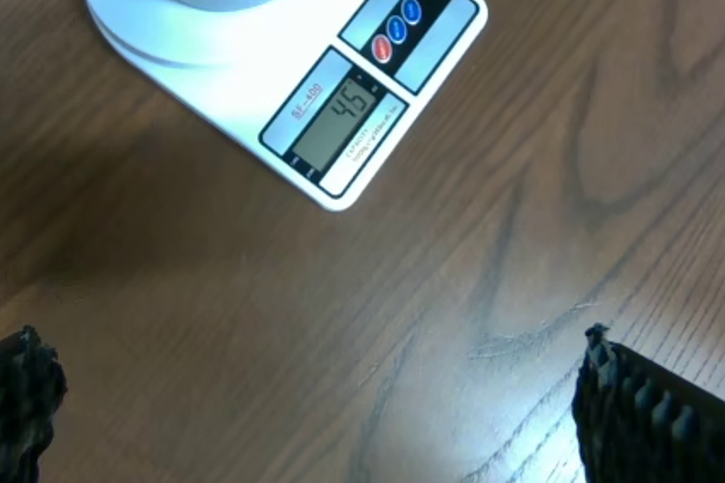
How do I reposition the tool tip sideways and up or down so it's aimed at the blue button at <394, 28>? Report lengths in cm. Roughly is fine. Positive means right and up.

4, 1

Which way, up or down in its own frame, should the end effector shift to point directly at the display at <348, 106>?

down

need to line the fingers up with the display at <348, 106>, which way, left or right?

right

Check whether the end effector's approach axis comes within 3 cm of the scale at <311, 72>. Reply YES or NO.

YES

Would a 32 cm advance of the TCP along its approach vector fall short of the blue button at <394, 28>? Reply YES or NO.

NO

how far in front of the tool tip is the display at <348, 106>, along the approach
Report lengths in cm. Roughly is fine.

22

